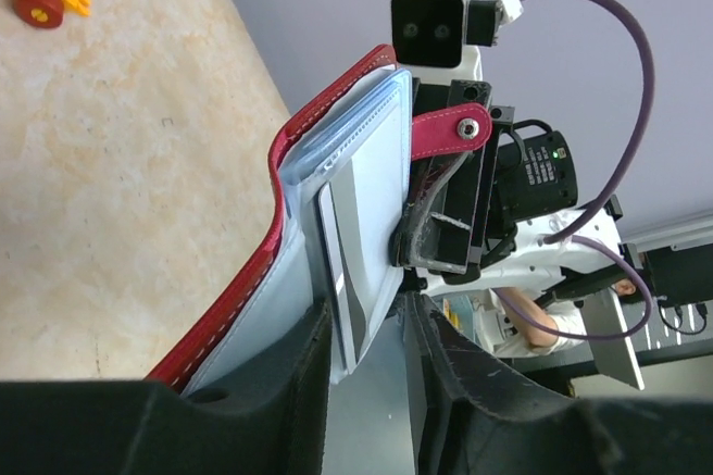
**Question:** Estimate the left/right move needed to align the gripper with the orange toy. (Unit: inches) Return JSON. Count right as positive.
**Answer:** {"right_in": -9.1}

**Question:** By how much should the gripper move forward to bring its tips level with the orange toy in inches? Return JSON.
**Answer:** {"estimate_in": 9.9}

